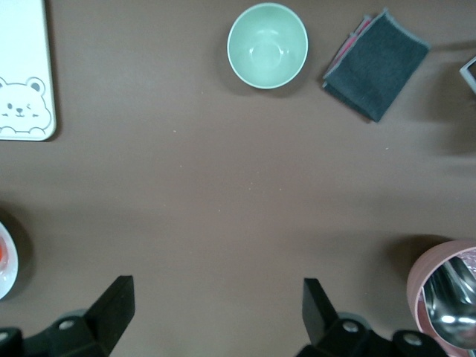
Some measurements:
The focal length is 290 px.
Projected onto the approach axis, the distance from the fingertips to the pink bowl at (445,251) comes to 26.7 centimeters.
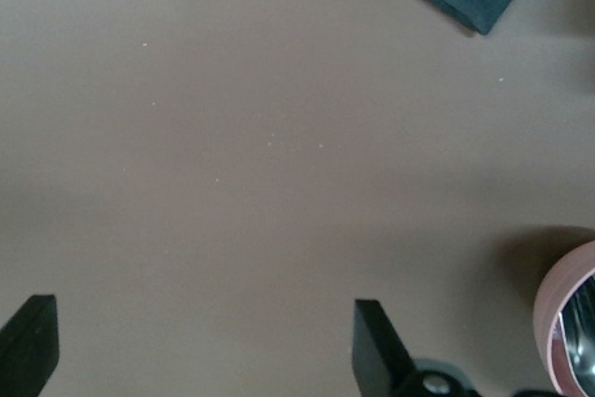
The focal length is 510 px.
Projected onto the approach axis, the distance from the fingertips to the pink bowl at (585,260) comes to 28.7 centimeters.
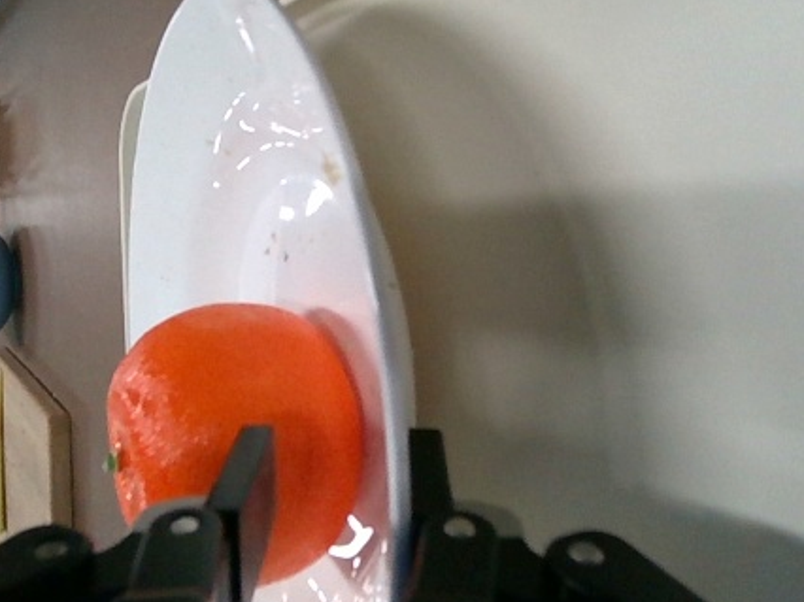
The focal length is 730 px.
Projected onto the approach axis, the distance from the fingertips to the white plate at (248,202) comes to 10.6 centimeters.
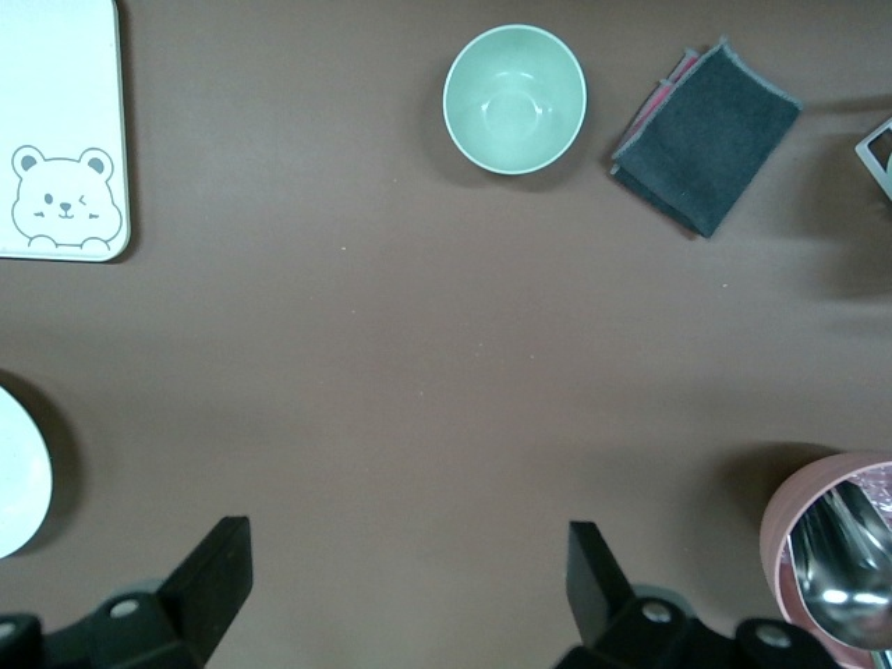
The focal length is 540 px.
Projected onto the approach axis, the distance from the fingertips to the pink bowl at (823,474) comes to 28.5 centimeters.
